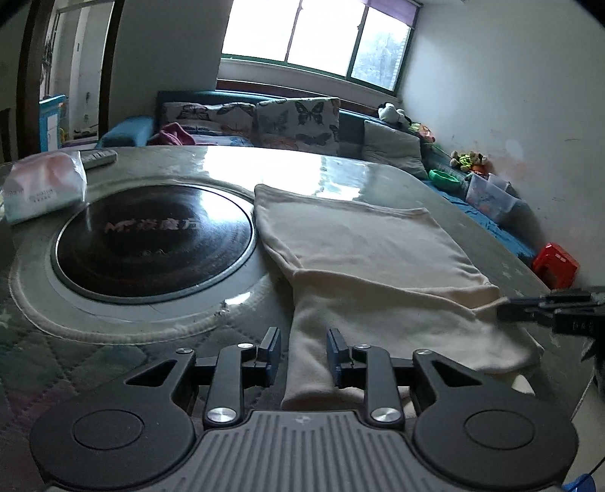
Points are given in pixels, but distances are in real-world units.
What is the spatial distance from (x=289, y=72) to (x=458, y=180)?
1872mm

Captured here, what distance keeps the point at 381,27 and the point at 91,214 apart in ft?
11.340

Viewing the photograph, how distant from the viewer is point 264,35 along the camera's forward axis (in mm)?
2053

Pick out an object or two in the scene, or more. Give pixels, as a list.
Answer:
- white tissue pack (42, 186)
- round black glass hotplate (155, 242)

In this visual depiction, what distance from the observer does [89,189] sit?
0.322m

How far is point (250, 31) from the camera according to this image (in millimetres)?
1989

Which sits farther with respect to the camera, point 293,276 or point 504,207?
point 504,207

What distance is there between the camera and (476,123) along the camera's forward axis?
6.418 ft

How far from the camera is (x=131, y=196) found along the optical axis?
0.327 metres

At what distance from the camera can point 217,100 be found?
1.632 meters

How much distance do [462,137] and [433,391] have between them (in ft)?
9.162

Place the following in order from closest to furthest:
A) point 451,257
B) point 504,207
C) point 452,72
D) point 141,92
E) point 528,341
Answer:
1. point 528,341
2. point 451,257
3. point 141,92
4. point 504,207
5. point 452,72

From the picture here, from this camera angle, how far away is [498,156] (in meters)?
1.814

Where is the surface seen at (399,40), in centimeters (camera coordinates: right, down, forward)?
(111.4, -263.3, 239.4)

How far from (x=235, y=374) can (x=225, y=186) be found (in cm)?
36.7

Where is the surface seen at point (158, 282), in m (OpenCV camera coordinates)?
(-0.127, 0.016, 0.220)

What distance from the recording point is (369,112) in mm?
2525

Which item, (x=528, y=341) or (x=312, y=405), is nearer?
(x=312, y=405)
